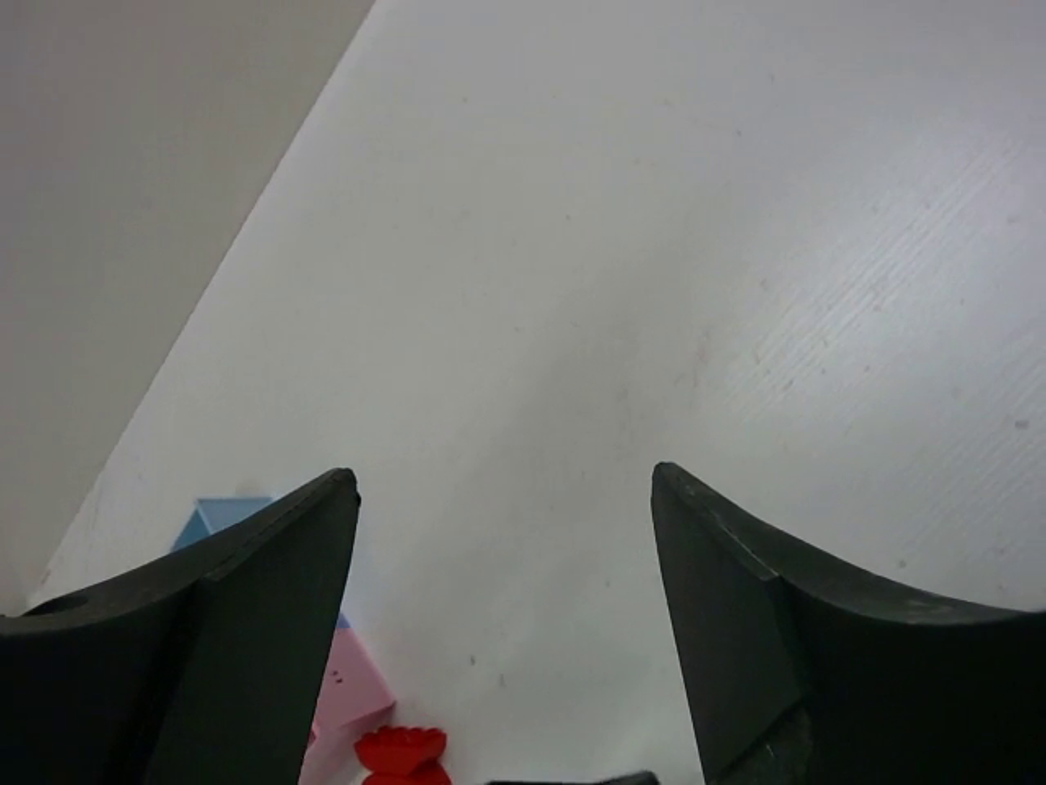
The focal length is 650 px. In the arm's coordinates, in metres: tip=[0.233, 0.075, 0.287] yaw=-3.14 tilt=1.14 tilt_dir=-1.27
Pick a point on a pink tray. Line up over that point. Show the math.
Pink tray: pixel (340, 695)
Where the gripper would land: (767, 497)
Gap right in the image ≈ -0.298 m
Gap up in the image ≈ -0.138 m
Image right, in the arm's axes = (cos(yaw), sin(yaw)) = (cos(-3.14), sin(-3.14)) = (-1.000, -0.002)
Image up, in the arm's axes = (-sin(yaw), cos(yaw)) = (0.002, -1.000)
Move = gap right × image right + gap up × image up = -0.298 × (-1.000, -0.002) + (-0.138) × (0.002, -1.000) = (0.298, 0.139) m
Goal = tip + move = (0.233, 0.075) + (0.298, 0.139) = (0.531, 0.214) m
Length of the move = √(0.298² + 0.139²) = 0.329 m
Lined up to begin with (within 0.02 m)? 0.329 ≥ 0.02, so no
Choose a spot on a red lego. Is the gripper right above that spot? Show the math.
Red lego: pixel (401, 754)
Where the gripper would land: (767, 497)
Gap right in the image ≈ -0.256 m
Gap up in the image ≈ -0.176 m
Image right, in the arm's axes = (cos(yaw), sin(yaw)) = (cos(-3.14), sin(-3.14)) = (-1.000, -0.002)
Image up, in the arm's axes = (-sin(yaw), cos(yaw)) = (0.002, -1.000)
Move = gap right × image right + gap up × image up = -0.256 × (-1.000, -0.002) + (-0.176) × (0.002, -1.000) = (0.256, 0.177) m
Goal = tip + move = (0.233, 0.075) + (0.256, 0.177) = (0.489, 0.252) m
Length of the move = √(0.256² + 0.177²) = 0.311 m
Lined up (within 0.02 m)? 0.311 ≥ 0.02, so no
